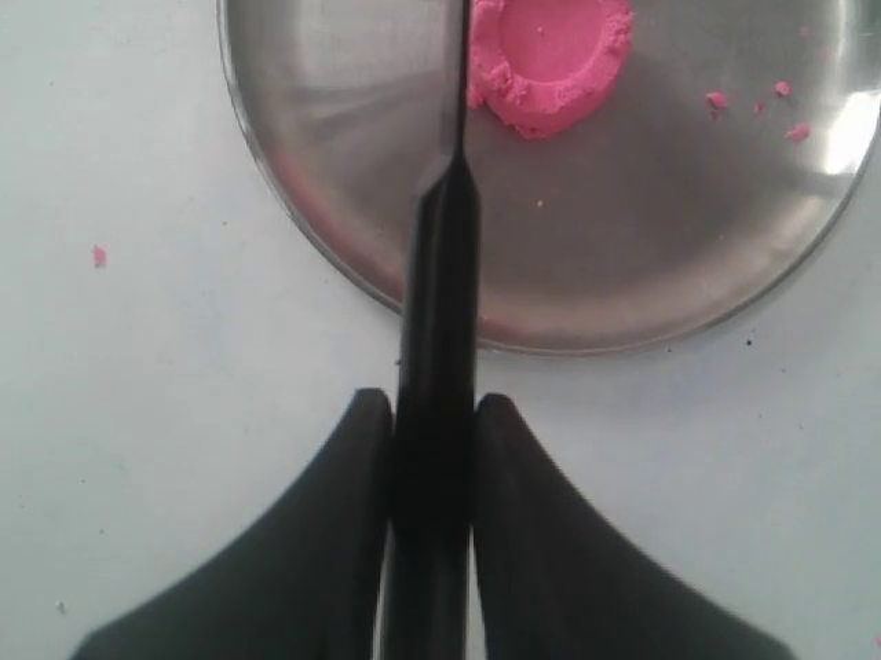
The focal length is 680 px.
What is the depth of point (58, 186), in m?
0.275
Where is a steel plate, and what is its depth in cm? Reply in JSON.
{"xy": [638, 226], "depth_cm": 27.1}
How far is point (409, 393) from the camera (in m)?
0.116
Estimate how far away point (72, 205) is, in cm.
27.5
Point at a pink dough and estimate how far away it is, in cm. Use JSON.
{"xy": [548, 58], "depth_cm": 26.5}
